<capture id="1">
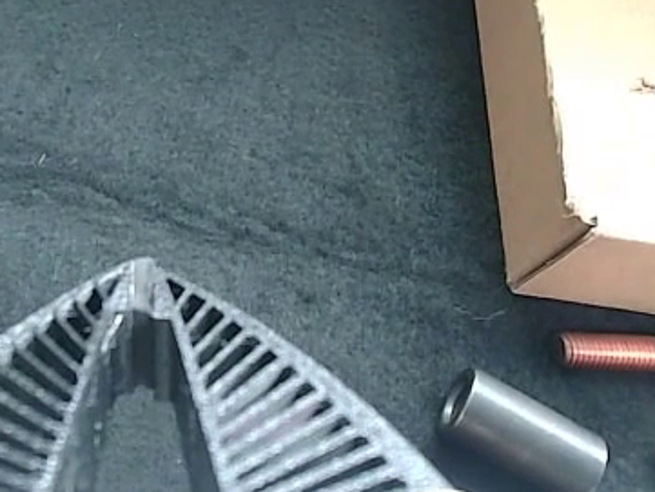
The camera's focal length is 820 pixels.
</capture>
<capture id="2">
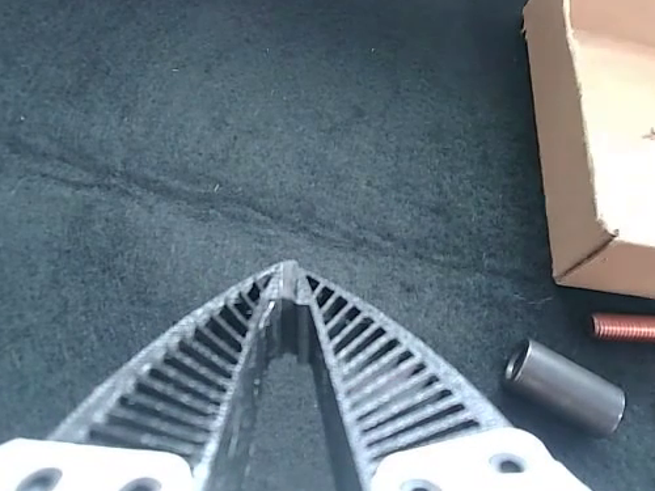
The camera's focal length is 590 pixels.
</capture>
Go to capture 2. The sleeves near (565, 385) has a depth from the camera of seventeen centimetres.
